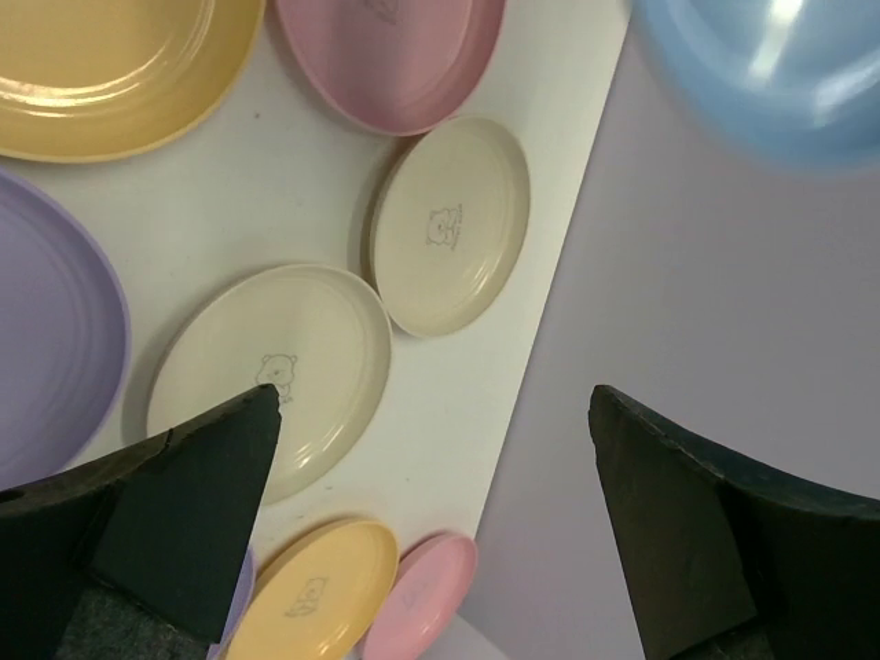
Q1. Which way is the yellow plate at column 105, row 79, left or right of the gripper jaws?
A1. left

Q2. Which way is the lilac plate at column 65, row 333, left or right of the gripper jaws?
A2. left

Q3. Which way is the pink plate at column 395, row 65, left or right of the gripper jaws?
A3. left

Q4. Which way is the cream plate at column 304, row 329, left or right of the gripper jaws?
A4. left

